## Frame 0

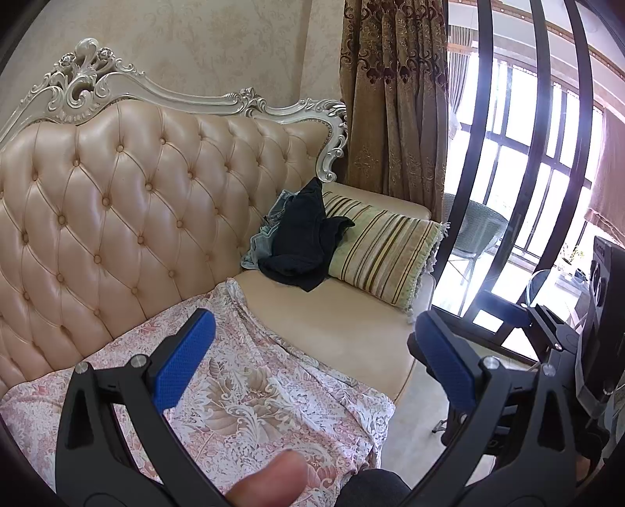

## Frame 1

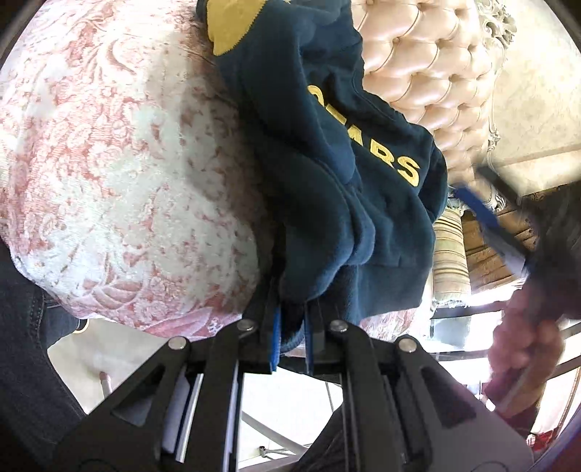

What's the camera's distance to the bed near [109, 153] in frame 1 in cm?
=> Around 8.7 centimetres.
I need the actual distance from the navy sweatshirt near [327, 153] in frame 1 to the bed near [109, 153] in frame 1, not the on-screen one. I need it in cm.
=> Looks like 11.8 centimetres.
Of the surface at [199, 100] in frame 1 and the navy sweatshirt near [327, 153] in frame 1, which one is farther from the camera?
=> It's the surface at [199, 100] in frame 1.
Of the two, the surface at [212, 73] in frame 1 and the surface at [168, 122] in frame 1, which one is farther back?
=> I'd go with the surface at [212, 73] in frame 1.
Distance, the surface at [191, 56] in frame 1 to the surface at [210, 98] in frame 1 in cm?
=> About 4.9 centimetres, straight-line.
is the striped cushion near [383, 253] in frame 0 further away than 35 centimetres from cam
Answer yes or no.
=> yes
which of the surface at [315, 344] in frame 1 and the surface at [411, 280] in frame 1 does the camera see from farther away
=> Looks like the surface at [411, 280] in frame 1.
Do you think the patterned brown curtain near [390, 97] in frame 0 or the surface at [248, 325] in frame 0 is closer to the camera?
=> The surface at [248, 325] in frame 0.
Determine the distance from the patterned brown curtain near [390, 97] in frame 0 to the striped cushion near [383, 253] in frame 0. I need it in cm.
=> ~59.7 centimetres
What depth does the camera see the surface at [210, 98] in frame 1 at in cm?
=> Somewhere near 13.4 centimetres.
